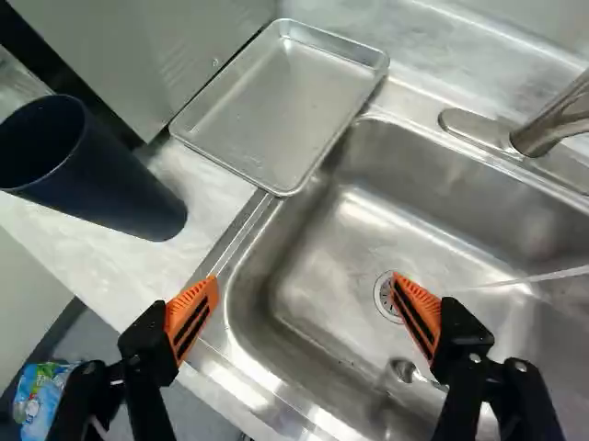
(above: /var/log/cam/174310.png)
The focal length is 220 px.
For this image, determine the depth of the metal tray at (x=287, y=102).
The camera is 379 mm from the metal tray at (x=287, y=102).
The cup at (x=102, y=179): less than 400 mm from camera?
yes
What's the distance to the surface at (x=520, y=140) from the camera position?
It's roughly 314 mm from the lens.
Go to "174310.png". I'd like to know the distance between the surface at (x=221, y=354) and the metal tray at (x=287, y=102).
They're about 393 mm apart.
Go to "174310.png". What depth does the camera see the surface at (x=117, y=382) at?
Maybe 101 mm.
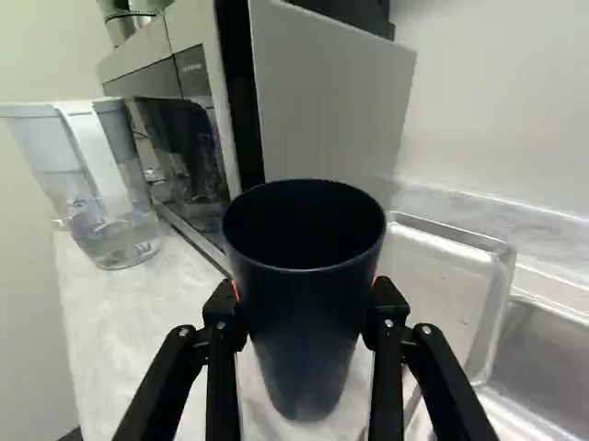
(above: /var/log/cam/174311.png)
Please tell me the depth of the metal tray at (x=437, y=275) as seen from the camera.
Estimated at 360 mm.
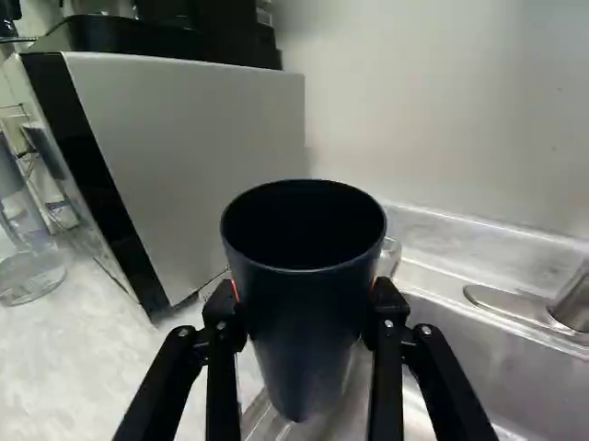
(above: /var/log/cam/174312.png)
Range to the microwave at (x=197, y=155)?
Maybe 277 mm.
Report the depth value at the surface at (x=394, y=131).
Close to 419 mm.
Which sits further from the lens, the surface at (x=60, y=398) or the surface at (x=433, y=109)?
That's the surface at (x=433, y=109).
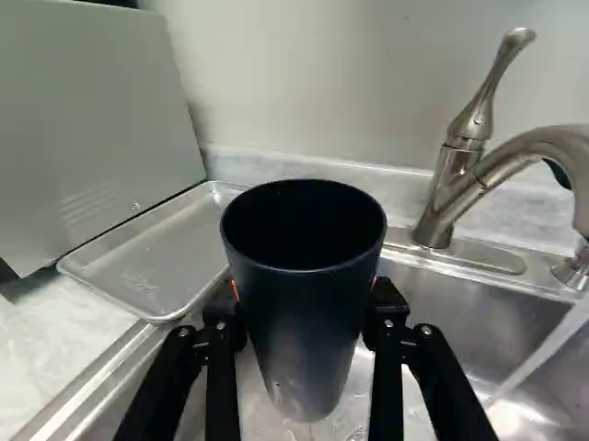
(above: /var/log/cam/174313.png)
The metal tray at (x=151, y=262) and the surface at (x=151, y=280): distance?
roughly 41 mm
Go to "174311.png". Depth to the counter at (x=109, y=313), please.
296 mm or so.
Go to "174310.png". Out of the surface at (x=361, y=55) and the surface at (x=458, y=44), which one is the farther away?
That would be the surface at (x=361, y=55).
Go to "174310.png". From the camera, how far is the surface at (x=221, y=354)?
The surface at (x=221, y=354) sits about 259 mm away.
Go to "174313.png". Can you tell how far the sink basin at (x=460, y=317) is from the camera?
Around 328 mm.
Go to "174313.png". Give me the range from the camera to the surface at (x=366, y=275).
91 mm, roughly.
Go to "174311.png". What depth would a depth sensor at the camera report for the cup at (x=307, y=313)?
Maybe 91 mm.
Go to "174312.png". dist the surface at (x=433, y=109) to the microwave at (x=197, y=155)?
roughly 387 mm
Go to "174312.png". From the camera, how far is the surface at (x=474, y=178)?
Roughly 381 mm from the viewpoint.
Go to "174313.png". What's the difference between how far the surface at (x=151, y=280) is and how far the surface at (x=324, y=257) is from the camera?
I'd say 141 mm.
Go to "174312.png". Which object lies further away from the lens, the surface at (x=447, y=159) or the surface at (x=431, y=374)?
The surface at (x=447, y=159) is further away.
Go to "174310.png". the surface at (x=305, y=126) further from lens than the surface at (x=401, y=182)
no
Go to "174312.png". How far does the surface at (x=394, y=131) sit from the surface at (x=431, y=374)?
Roughly 423 mm in a straight line.
